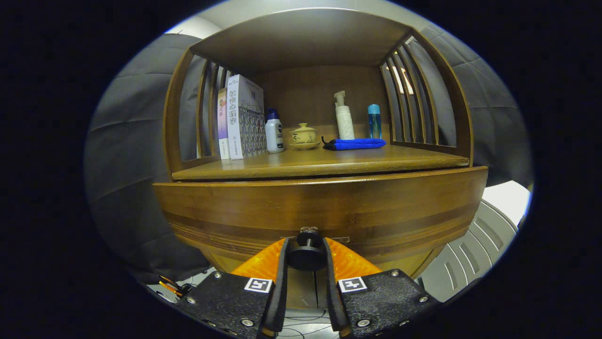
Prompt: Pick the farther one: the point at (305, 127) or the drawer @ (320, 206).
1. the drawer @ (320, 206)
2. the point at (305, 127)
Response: 2.

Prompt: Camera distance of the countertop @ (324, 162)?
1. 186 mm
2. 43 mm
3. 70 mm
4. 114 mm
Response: 1.

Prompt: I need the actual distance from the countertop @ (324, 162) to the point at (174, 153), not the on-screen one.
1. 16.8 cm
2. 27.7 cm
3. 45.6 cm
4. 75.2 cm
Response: 2.

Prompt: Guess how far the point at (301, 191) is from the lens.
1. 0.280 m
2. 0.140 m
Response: 2.

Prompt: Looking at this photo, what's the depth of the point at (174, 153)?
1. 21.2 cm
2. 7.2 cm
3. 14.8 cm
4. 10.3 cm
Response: 1.

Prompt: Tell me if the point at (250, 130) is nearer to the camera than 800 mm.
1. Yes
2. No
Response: 1.

